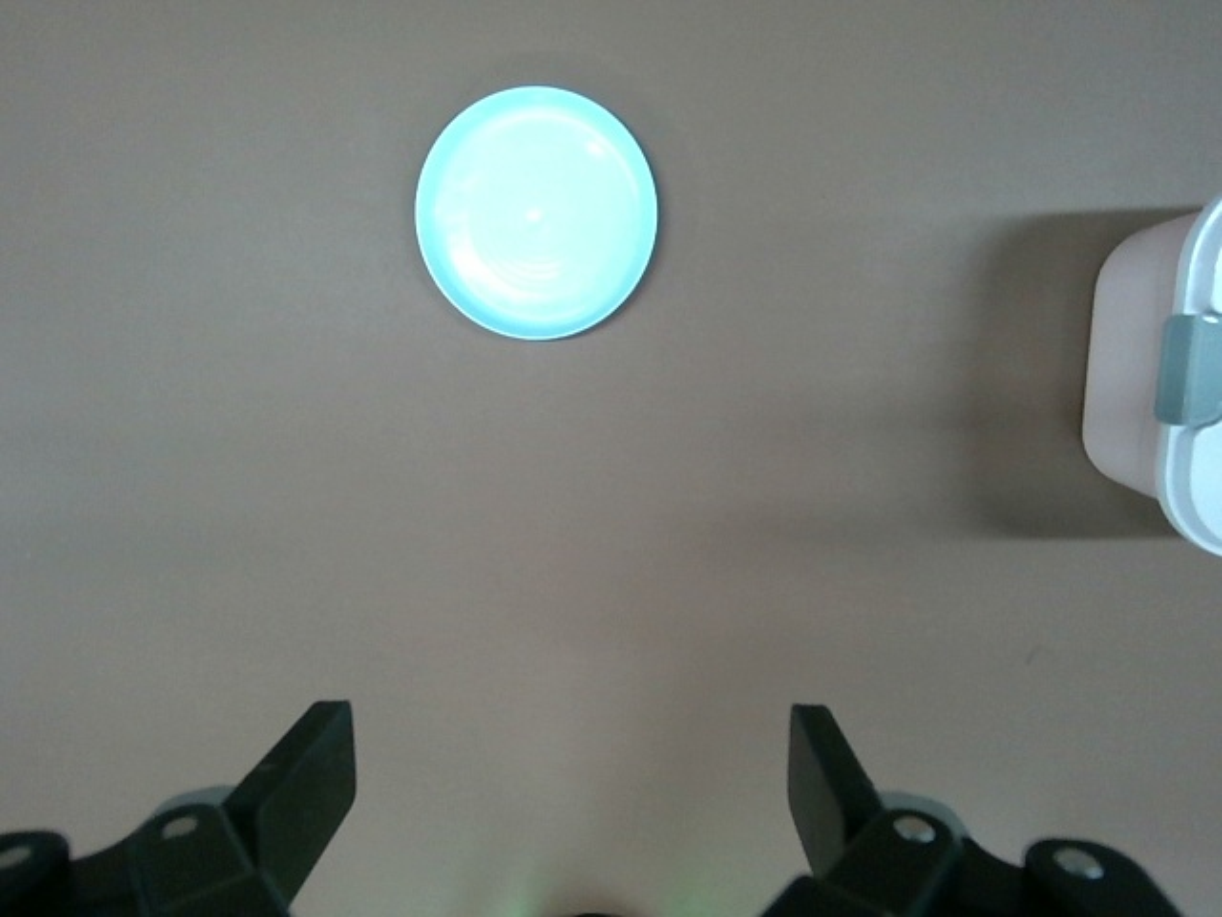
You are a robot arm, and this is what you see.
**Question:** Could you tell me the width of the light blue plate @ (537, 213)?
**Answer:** 18.7 cm

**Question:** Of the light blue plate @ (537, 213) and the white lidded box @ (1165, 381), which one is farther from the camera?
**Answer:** the light blue plate

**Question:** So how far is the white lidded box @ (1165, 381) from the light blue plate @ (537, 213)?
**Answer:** 43.9 cm

